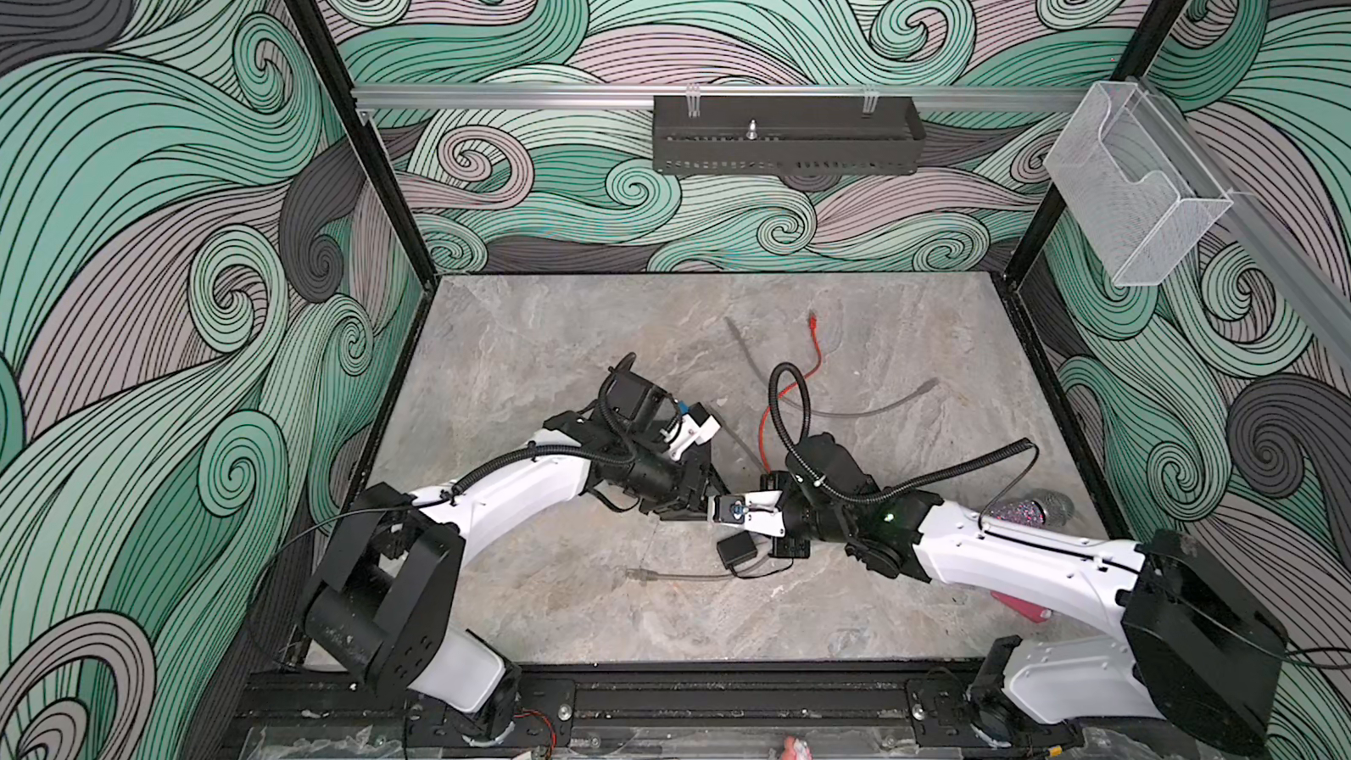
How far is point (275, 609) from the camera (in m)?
0.826
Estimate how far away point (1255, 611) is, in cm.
44.7
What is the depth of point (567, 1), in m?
0.891
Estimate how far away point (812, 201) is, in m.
1.176
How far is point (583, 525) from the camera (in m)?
0.908
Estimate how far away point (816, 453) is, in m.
0.651
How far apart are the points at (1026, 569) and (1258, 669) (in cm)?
14.9
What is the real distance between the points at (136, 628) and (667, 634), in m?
0.571
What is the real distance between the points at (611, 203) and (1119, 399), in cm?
92.9
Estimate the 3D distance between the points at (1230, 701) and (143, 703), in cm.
95.2
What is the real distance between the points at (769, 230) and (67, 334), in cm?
100.2
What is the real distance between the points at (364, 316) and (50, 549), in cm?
56.3
